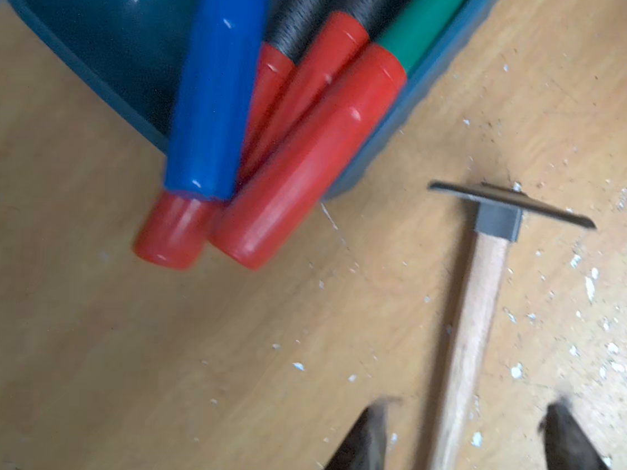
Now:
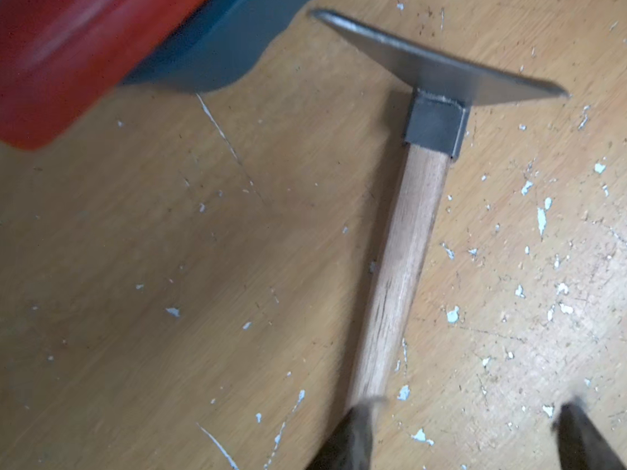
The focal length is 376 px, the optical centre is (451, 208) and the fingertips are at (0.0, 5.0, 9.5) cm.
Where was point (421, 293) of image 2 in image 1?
[489, 352]
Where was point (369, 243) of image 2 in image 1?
[446, 310]
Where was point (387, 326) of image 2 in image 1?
[464, 381]
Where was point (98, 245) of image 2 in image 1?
[248, 314]
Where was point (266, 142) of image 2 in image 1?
[367, 231]
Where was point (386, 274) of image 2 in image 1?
[462, 337]
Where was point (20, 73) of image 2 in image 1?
[262, 229]
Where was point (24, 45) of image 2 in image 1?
[262, 210]
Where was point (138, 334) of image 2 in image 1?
[273, 383]
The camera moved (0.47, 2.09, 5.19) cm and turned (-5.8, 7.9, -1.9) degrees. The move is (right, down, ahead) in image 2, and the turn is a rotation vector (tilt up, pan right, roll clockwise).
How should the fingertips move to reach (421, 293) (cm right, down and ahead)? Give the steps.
Same point in image 1: (489, 352)
Lens distortion: small, but non-square pixels can throw off triangulation
Estimated depth ≈ 21.7 cm
Right of the camera ≈ -1.8 cm
Down from the camera ≈ 4.6 cm
Offset = (right, down, depth) − fingertips = (-1.8, 4.6, 21.7) − (0.0, 5.0, 9.5) = (-1.8, -0.4, 12.2) cm
Between the fingers? no
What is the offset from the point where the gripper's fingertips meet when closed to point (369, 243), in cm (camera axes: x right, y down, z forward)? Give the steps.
Same point in image 1: (446, 310)
Lens distortion: small, but non-square pixels can throw off triangulation
Estimated depth ≈ 21.3 cm
Right of the camera = (x − centre x) × depth / focal length = (369 − 451) × 21.3 / 376 = -4.6 cm
Down from the camera = (y − centre y) × depth / focal length = (243 − 208) × 21.3 / 376 = 2.0 cm
Offset = (right, down, depth) − fingertips = (-4.6, 2.0, 21.3) − (0.0, 5.0, 9.5) = (-4.6, -3.0, 11.8) cm
Between the fingers? no
